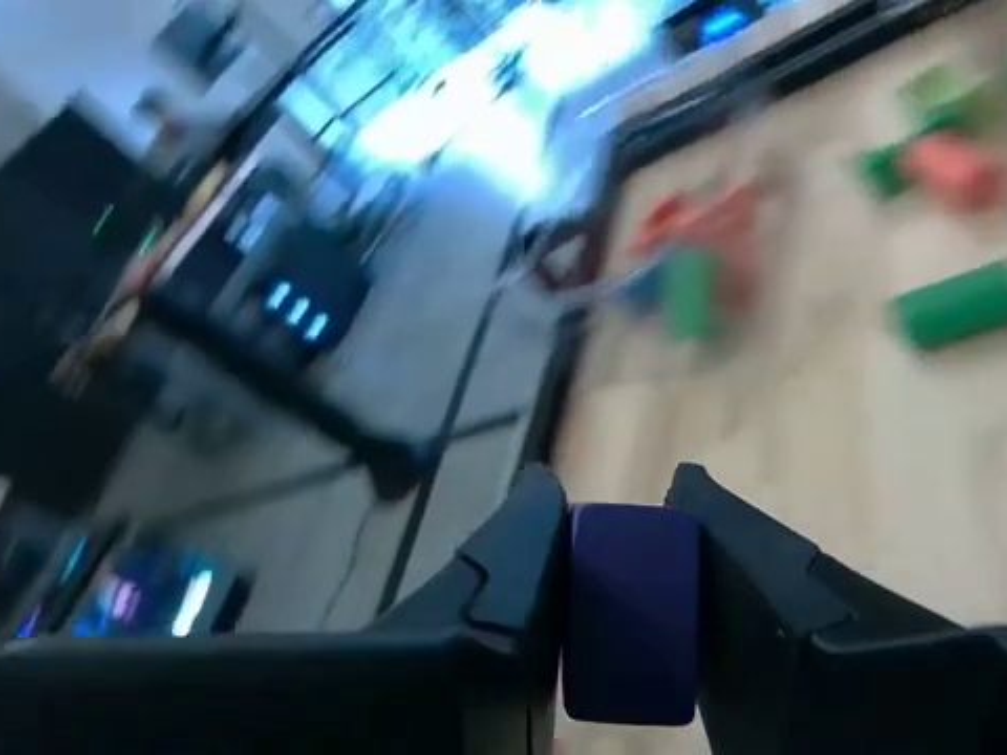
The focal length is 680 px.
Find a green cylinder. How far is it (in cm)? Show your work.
Location: (972, 303)
Edge pixels: (954, 278), (972, 334)
Size in pixels = sqrt((972 - 954)^2 + (334 - 278)^2) = 59 px
Physical size: about 3.0 cm
Distance = focal length * physical size / size in pixels = 680 * 3.0 / 59 = 34.6 cm
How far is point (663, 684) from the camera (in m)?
0.078
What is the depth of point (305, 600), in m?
2.245
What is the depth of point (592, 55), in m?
3.528
